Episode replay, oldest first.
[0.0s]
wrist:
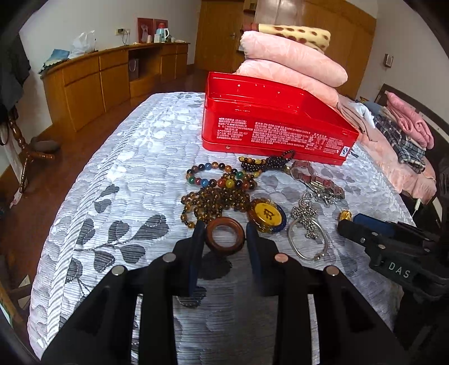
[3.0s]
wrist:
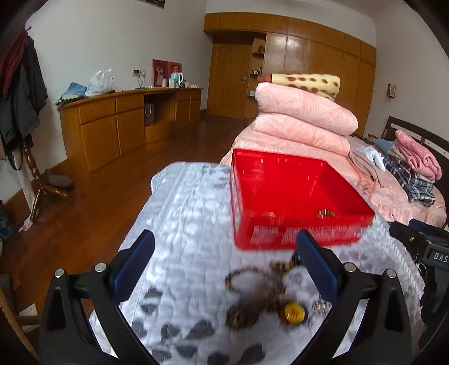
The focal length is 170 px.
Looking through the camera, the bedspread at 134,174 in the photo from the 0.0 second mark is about 0.174m away.
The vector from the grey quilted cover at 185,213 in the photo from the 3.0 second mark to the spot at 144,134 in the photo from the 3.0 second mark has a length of 1.716m.
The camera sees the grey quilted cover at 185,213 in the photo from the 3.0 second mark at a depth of 0.282m.
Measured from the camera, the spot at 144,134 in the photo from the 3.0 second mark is 1.675m away.
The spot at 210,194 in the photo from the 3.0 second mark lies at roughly 0.338m from the camera.
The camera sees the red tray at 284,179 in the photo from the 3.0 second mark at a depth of 0.421m.
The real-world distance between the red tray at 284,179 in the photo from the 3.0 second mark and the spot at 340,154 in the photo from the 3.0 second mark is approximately 0.748m.
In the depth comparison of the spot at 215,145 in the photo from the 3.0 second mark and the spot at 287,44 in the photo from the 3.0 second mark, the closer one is the spot at 215,145 in the photo from the 3.0 second mark.
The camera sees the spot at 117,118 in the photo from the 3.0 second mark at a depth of 1.241m.
